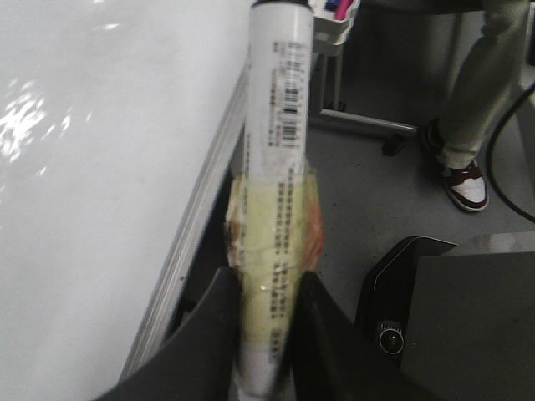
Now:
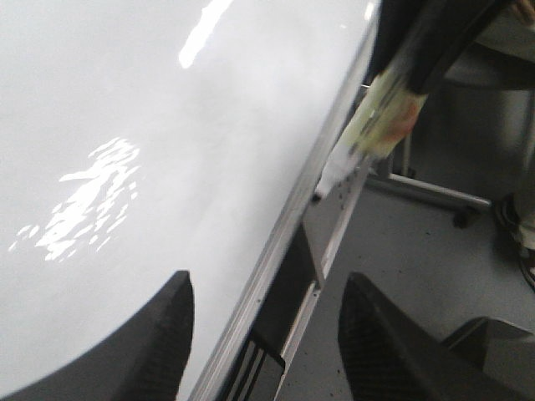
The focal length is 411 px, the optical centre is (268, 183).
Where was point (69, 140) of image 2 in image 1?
out of view
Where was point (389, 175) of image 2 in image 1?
[321, 110]
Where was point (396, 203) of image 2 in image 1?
[329, 137]
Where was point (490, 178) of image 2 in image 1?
[415, 105]
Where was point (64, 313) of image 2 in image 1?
out of view
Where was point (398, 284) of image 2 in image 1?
[334, 215]
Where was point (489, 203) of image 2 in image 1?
[415, 129]
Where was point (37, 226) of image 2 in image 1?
out of view
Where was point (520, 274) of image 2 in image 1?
[443, 193]
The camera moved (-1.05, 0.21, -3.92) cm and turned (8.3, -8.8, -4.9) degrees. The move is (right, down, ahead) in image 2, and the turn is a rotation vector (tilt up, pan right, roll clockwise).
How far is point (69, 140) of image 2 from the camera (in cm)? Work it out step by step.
In image 1: out of view, so can't triangulate
Depth ≈ 25.9 cm
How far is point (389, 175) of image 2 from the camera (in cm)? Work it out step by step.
In image 1: (321, 110)
Lens distortion: small
Without the rotation = (321, 110) rotated by (-8.3, 8.8, 4.9) degrees = (389, 177)
Shift in y = 177 − 175 = 2 px, too small to triangulate
Depth ≈ 124.4 cm
